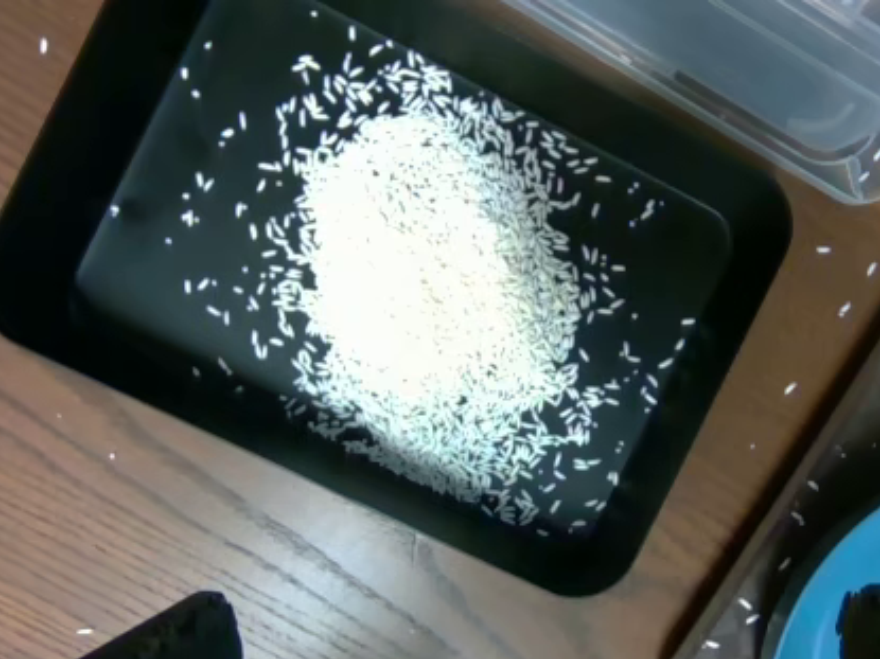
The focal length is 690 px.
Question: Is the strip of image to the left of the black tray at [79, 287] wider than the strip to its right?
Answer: no

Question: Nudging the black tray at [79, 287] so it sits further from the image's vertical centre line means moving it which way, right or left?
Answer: left

